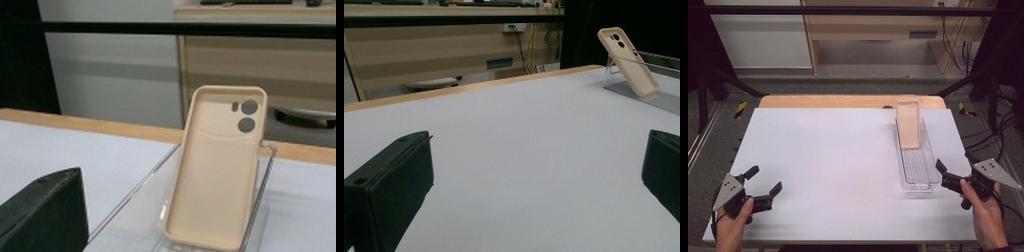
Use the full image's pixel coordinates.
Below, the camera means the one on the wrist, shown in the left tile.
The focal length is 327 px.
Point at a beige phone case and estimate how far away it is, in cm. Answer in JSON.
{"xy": [218, 179], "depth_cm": 31.4}
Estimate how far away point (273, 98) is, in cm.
150.4
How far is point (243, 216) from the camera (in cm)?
29.5
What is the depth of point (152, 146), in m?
0.494
